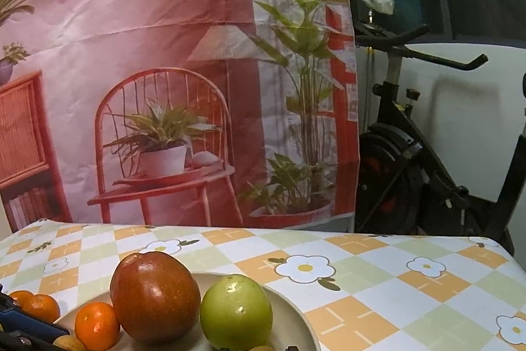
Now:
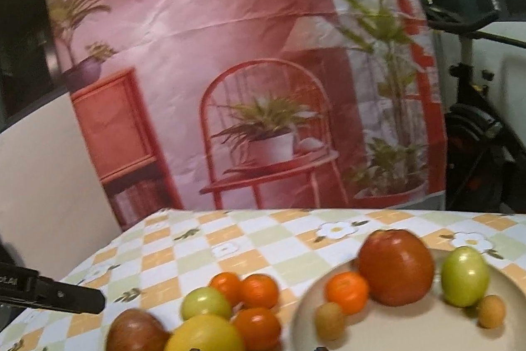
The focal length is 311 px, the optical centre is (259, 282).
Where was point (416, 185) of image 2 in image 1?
[320, 205]
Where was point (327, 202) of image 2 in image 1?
[219, 219]
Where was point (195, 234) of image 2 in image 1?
[46, 247]
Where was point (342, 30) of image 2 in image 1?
[256, 40]
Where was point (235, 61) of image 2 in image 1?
[139, 68]
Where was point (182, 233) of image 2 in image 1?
[37, 245]
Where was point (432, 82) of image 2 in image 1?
[351, 100]
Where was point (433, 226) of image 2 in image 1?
[268, 247]
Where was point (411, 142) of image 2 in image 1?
[318, 160]
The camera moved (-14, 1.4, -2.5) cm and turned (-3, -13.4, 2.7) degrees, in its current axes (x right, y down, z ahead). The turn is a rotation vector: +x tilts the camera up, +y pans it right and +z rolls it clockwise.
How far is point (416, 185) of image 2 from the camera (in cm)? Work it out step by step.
Match in image 1: (320, 205)
Lens distortion: too large to triangulate
Depth by eye ≈ 106.2 cm
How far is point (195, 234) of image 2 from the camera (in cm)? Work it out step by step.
Match in image 1: (46, 247)
Lens distortion: too large to triangulate
Depth by eye ≈ 50.8 cm
